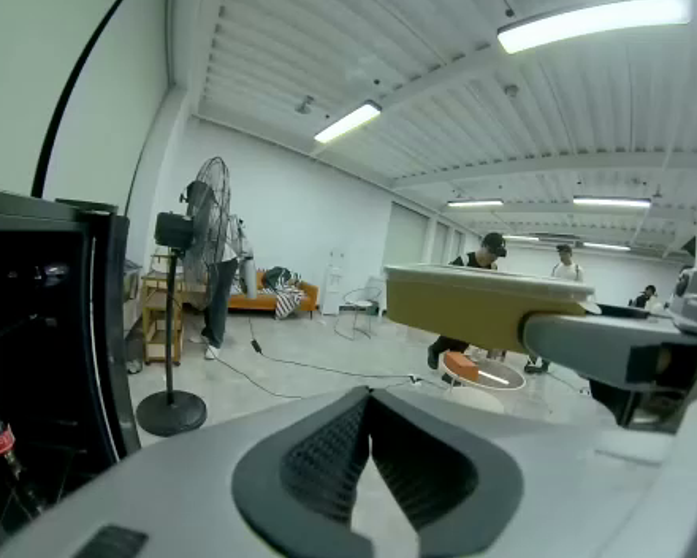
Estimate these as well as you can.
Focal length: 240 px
Prompt: I want the depth gap: how far behind the point at 526,111 is the point at 176,175?
Response: by 0.98 meters

Prompt: Is the point at 251,94 more distant from the camera than 1 meter?
Response: yes

Prompt: Compute the depth of the point at 320,359 in camera coordinates.
Response: Depth: 2.38 meters.

Prompt: Camera-to-point at 411,365 range?
Response: About 2.52 meters from the camera.

Prompt: How far off is the point at 290,222 from whoever took this picture?
Response: 3.69 meters, roughly.

